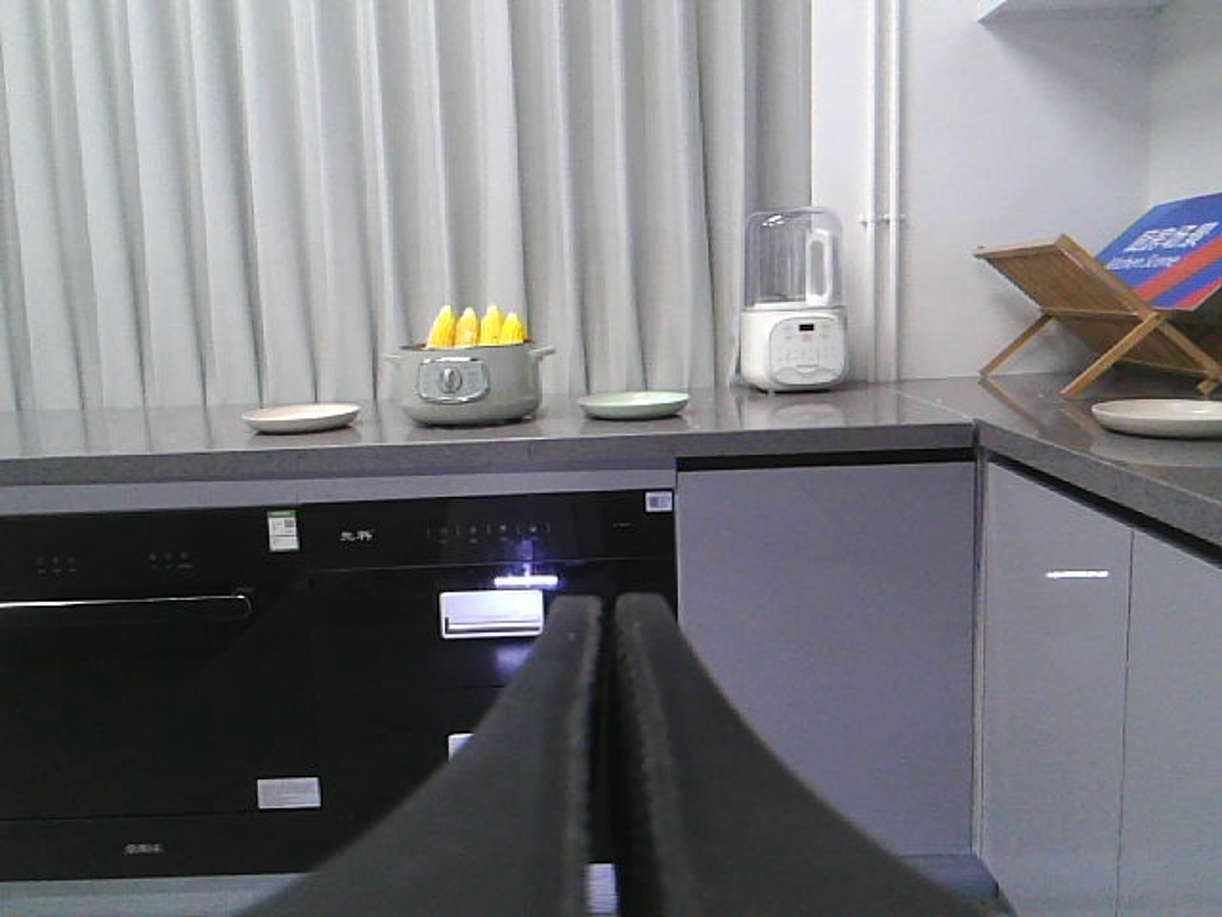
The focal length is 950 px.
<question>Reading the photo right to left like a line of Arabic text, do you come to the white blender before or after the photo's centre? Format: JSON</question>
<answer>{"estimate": "before"}</answer>
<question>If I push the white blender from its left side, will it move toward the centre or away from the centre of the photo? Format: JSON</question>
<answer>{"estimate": "away from the centre"}</answer>
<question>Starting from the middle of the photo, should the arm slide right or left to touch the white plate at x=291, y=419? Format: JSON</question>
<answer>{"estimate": "left"}</answer>
